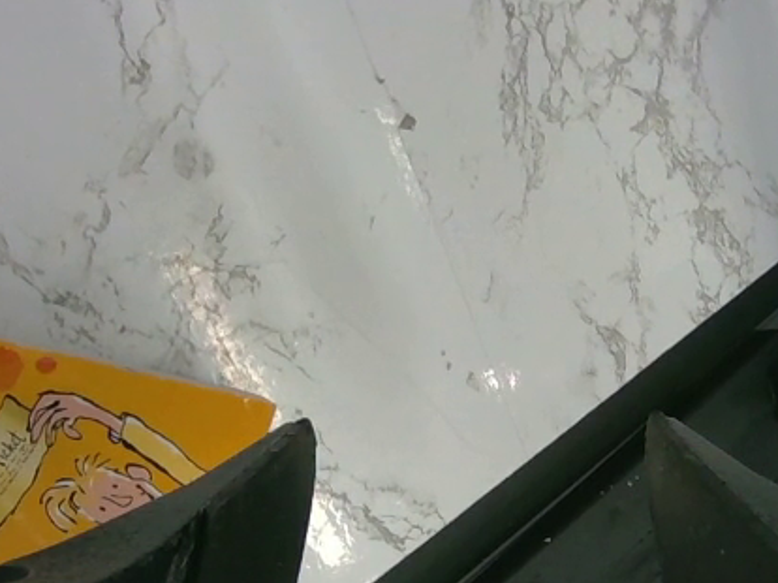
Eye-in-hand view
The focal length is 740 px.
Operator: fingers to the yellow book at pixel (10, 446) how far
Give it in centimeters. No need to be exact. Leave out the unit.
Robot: 13
